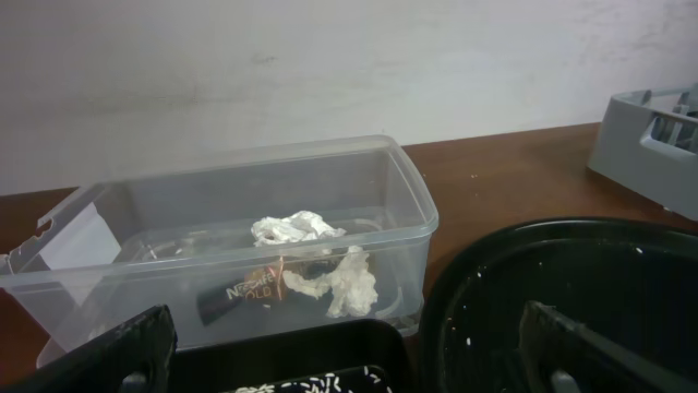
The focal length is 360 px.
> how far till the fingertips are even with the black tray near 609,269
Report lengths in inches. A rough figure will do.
Estimated 8 in.
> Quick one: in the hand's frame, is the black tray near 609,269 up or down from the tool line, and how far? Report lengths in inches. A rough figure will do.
Move 5 in down.
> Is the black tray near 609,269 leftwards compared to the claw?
no
